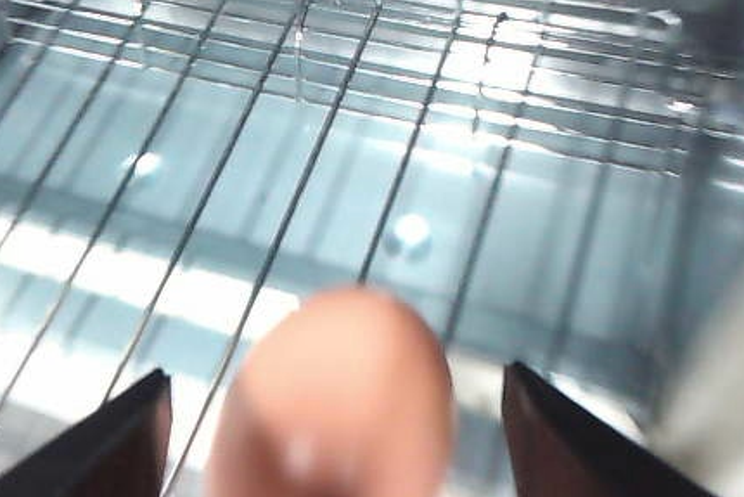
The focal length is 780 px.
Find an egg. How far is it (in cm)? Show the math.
Pixel: (331, 449)
Opposite edges: (220, 415), (444, 476)
Size in the image = sqrt((444 - 220)^2 + (476 - 415)^2) = 232 px
Real size: about 4.2 cm
Depth = focal length * real size / size in the image = 780 * 4.2 / 232 = 14.1 cm
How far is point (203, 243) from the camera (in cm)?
27.7
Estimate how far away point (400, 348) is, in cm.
14.2
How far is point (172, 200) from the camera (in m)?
0.287
